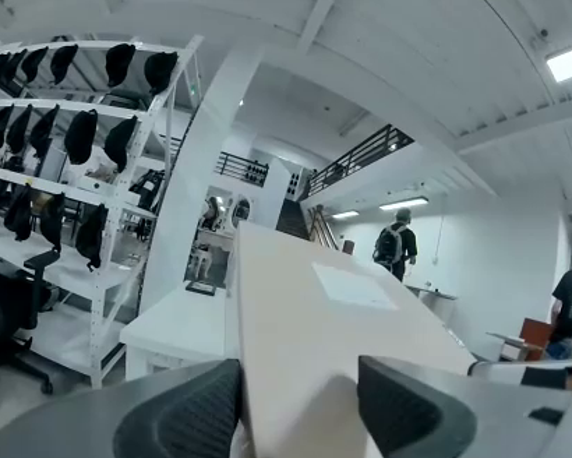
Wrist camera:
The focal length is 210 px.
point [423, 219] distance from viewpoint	362.2 cm
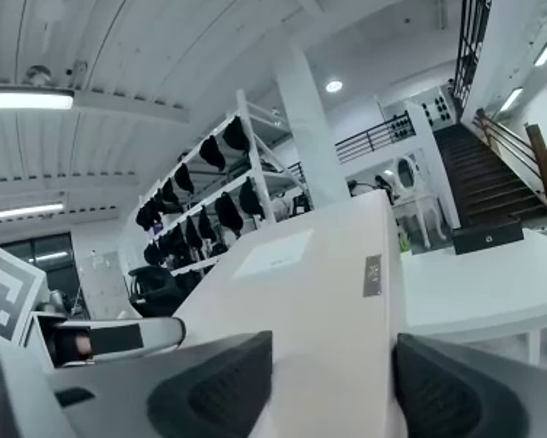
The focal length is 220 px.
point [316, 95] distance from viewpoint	175.5 cm
